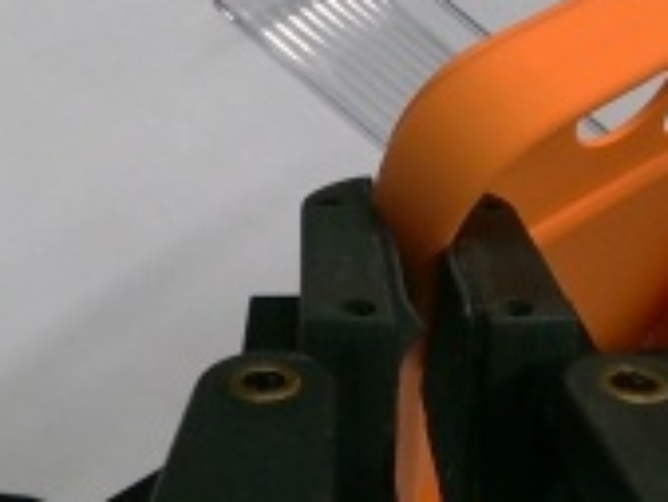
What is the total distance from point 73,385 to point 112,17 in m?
0.17

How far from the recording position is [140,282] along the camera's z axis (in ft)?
0.93

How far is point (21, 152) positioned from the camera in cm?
29.6

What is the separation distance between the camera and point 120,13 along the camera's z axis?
1.173ft

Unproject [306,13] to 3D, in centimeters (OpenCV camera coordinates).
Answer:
(-1.3, -11.1, 40.4)

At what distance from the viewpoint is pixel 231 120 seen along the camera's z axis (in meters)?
0.34

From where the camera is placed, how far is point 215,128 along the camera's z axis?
0.34 meters

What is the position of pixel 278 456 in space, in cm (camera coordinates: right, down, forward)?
(-0.4, 1.6, 6.6)

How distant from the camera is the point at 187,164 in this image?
0.32 meters

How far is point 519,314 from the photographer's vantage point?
0.08 m

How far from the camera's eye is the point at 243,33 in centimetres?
38.0

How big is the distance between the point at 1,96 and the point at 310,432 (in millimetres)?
273

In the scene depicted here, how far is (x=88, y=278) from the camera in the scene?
27.6 cm

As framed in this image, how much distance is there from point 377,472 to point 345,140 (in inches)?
11.32

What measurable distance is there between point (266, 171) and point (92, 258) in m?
0.08

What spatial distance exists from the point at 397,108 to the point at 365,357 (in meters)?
0.32

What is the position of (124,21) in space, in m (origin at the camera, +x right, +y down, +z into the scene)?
(-0.086, -0.094, 0.355)
